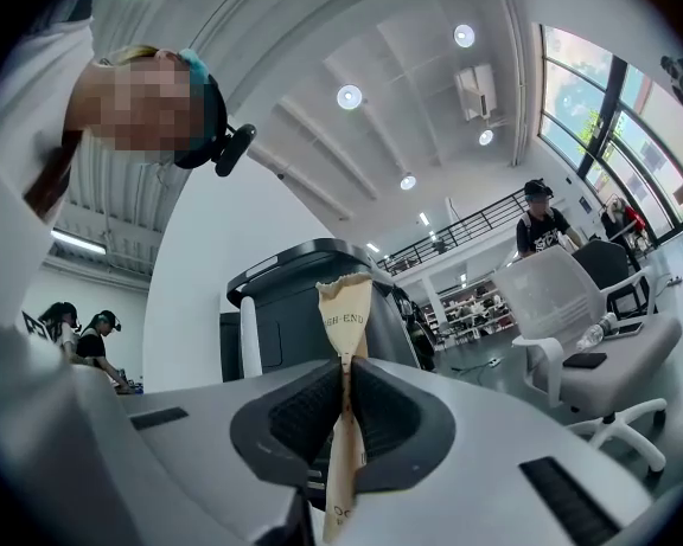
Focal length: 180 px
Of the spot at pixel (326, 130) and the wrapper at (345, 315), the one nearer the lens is the wrapper at (345, 315).
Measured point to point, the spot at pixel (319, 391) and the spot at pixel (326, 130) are 17 ft apart.
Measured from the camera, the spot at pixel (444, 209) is 16 ft away.
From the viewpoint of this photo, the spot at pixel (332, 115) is 11 ft away.
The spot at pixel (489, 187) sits 13 ft from the camera.
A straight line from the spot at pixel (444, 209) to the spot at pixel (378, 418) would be 20 ft long.
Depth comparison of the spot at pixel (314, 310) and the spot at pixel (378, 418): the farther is the spot at pixel (314, 310).
